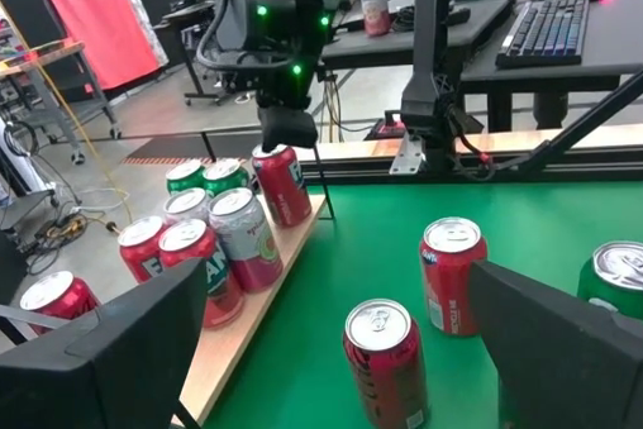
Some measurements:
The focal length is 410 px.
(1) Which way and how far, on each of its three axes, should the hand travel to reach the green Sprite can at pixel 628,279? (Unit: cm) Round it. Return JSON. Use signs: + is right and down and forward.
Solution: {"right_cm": 24, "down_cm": 10, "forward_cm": 18}
